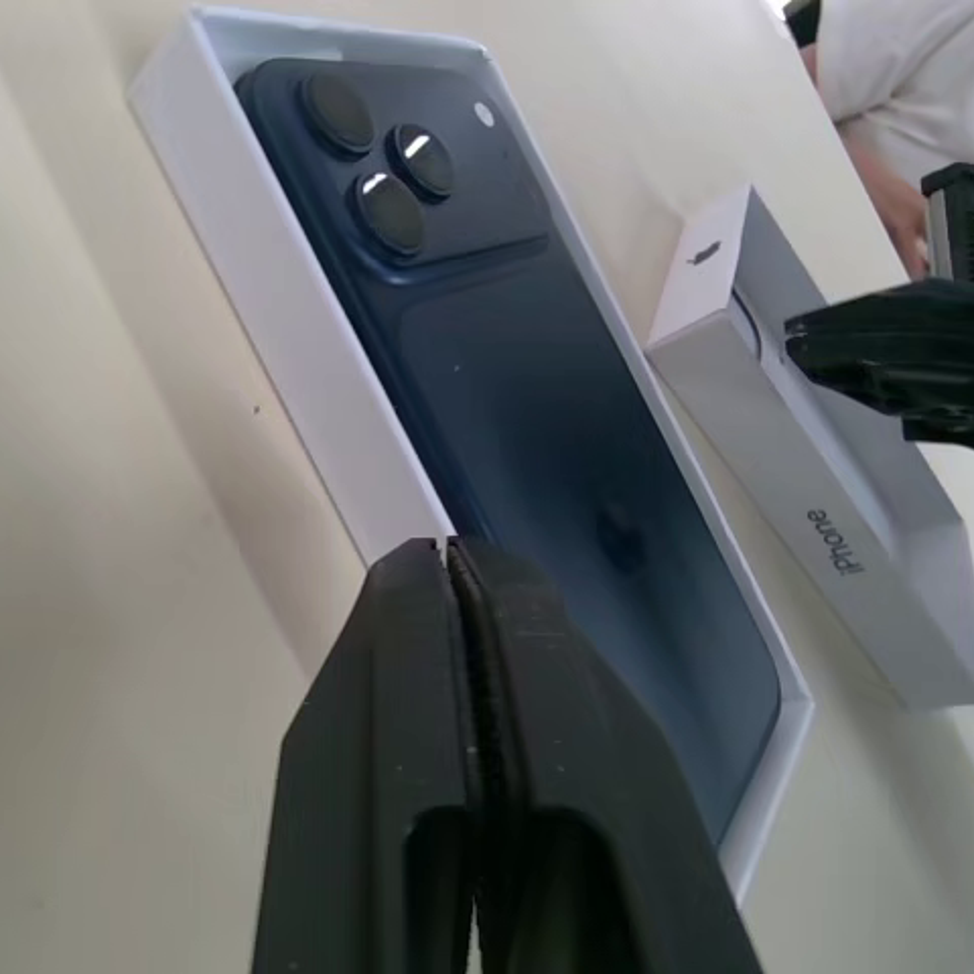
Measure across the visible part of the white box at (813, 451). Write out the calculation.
Actual size ≈ 21.2 cm
Opposite edges: (681, 241), (972, 703)
Apparent size = √((972 − 681)² + (703 − 241)²) = 546 px
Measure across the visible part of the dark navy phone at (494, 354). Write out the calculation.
Actual size ≈ 17.9 cm
Opposite edges: (349, 63), (727, 820)
Apparent size = √((727 − 349)² + (820 − 63)²) = 846 px
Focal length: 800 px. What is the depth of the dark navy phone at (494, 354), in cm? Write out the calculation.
Depth = focal length × actual size ÷ apparent size = 800 × 17.9 ÷ 846 = 16.9 cm
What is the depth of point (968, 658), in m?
0.30
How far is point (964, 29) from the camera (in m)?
0.84
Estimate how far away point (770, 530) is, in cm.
28.2
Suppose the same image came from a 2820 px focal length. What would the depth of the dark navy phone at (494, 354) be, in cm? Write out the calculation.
Depth = focal length × actual size ÷ apparent size = 2820 × 17.9 ÷ 846 = 59.7 cm
